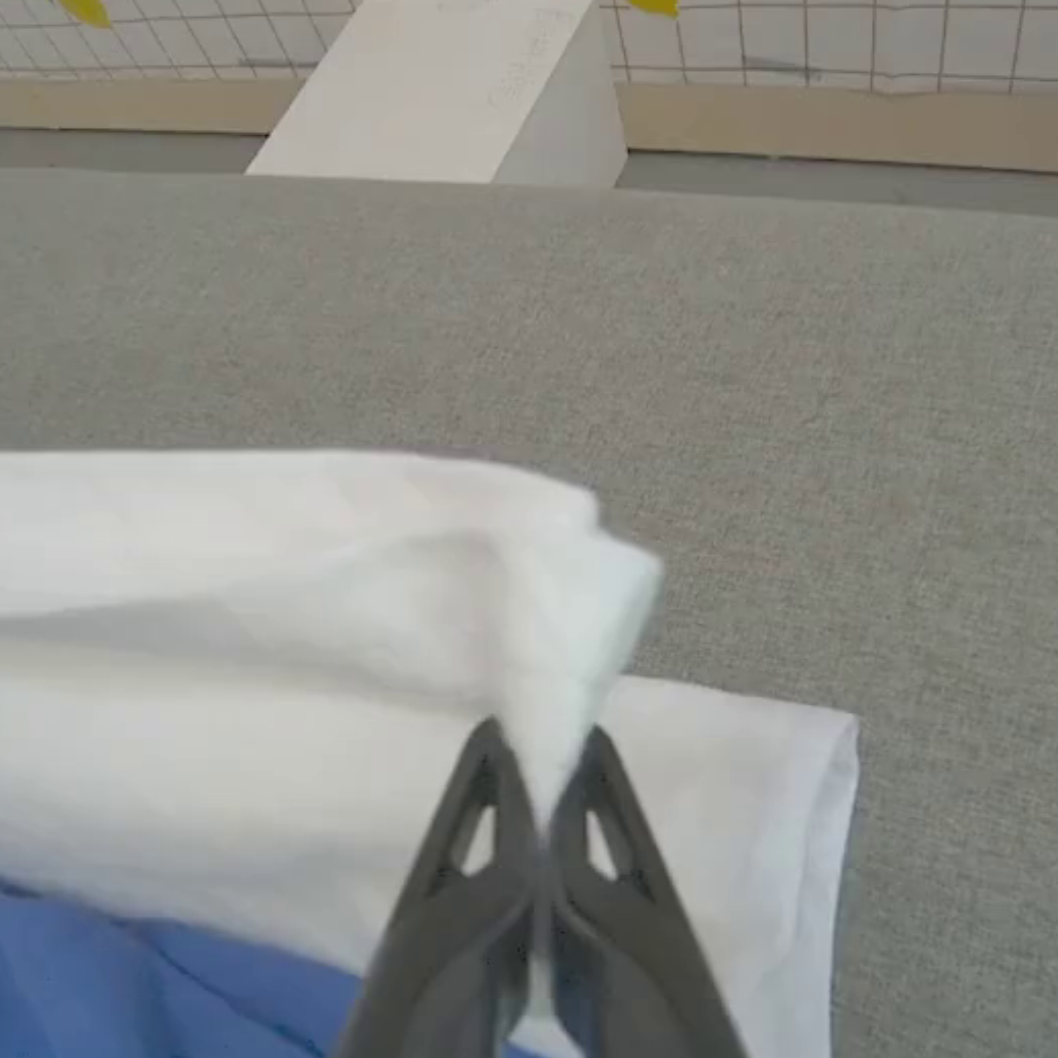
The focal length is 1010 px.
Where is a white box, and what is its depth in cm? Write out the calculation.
Pixel: (461, 82)
Edges: (307, 82), (612, 91)
Size in the image = √((612 - 307)² + (91 - 82)²) = 305 px
Real size ≈ 25.2 cm
Distance = focal length × real size / size in the image = 1010 × 25.2 / 305 = 83.4 cm
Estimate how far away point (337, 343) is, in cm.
33.2
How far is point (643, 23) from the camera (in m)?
0.781
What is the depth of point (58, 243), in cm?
42.1
